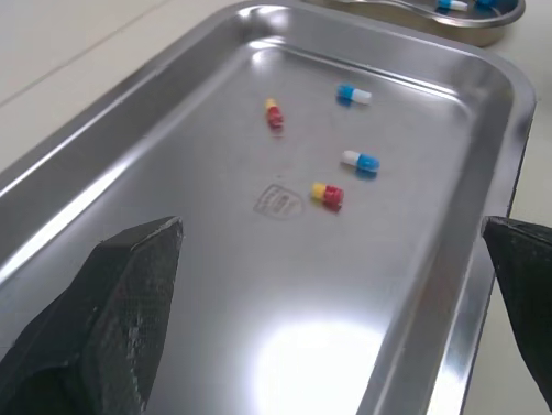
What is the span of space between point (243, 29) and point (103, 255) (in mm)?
261

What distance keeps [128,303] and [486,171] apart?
18.7 centimetres

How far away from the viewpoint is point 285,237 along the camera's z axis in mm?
201

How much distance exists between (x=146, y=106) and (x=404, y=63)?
166 mm

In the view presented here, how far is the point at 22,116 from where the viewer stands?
251 millimetres

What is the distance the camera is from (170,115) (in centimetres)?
25.4

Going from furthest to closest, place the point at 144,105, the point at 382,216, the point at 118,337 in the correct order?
the point at 144,105 → the point at 382,216 → the point at 118,337

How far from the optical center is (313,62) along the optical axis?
0.294 metres

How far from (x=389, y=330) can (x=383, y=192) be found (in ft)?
0.244

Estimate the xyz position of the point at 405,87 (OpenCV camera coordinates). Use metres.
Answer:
(0.084, -0.078, 0.275)

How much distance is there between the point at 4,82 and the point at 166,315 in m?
0.254

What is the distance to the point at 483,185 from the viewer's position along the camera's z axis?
199mm

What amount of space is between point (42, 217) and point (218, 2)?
23.0cm

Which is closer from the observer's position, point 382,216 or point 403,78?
point 382,216

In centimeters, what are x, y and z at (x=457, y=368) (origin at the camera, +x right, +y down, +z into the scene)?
(5.9, 5.2, 13.8)

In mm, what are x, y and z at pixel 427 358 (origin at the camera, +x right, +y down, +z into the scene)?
(53, 53, 152)

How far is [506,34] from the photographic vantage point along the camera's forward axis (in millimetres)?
313

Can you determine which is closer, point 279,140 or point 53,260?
point 53,260

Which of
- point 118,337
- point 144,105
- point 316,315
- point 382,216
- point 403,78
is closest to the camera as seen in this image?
point 118,337

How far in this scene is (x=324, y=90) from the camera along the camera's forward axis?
0.273m

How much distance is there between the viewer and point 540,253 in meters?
0.077

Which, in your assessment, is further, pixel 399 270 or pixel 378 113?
pixel 378 113

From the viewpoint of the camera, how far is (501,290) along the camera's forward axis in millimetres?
91
